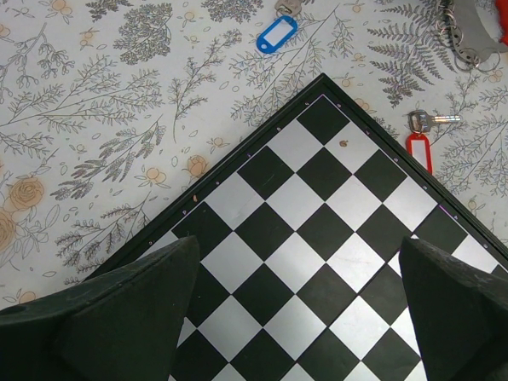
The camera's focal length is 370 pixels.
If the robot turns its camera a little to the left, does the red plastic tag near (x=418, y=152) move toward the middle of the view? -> No.
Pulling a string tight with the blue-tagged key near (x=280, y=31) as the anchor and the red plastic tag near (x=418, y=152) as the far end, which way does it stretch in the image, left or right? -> Right.
